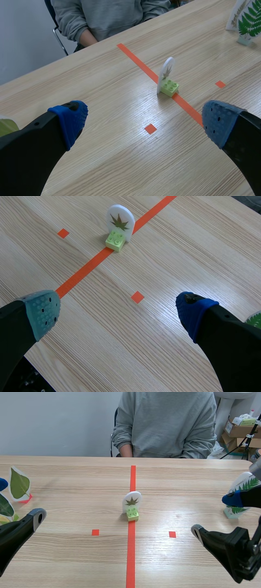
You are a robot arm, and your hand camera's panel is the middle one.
Do you know how wide the red square at <137, 297> is (centimeters)? Number only.
2.0
